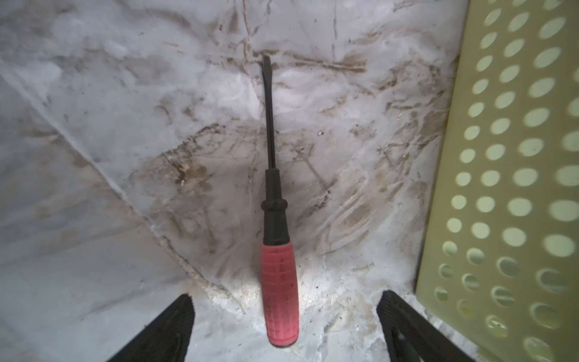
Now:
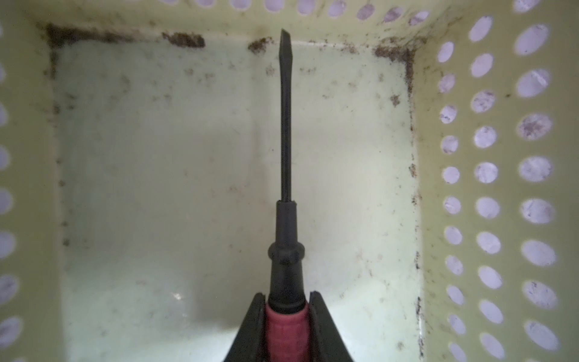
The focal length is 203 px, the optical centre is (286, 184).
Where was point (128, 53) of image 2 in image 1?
out of view
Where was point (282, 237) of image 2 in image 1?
moved
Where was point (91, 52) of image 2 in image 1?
out of view
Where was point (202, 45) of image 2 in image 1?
out of view
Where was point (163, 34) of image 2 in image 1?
out of view
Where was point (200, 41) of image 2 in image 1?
out of view
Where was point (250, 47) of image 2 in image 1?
out of view
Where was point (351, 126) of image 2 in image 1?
out of view
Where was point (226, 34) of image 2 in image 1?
out of view
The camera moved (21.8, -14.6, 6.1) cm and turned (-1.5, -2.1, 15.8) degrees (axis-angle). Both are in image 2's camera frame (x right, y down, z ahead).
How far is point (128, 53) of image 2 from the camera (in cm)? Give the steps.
In image 1: out of view, so can't triangulate
Estimated depth: about 9.0 cm
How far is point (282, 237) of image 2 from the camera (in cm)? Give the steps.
In image 1: it moved, so can't triangulate
Estimated depth: about 8.1 cm
